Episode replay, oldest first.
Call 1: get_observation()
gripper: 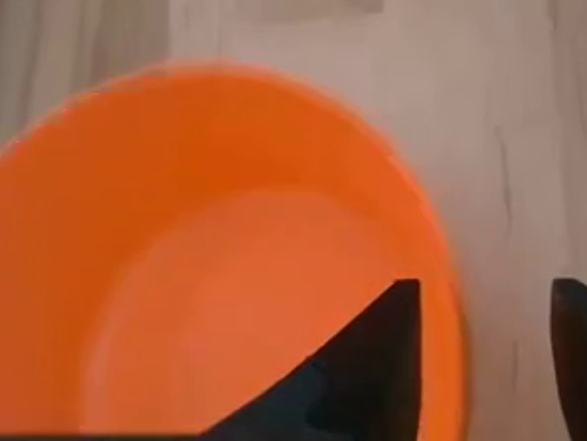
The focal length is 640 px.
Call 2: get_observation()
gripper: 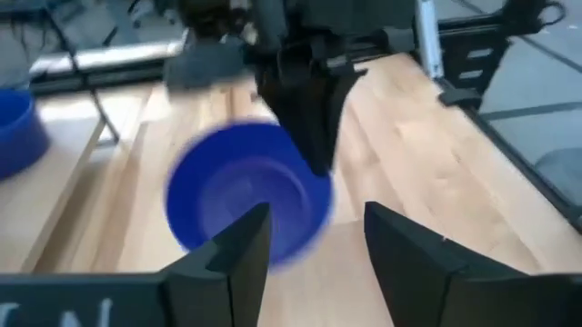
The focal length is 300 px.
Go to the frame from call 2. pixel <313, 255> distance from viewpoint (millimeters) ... 285
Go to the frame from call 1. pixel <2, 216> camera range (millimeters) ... 156
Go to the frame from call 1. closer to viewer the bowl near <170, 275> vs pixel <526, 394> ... pixel <526, 394>
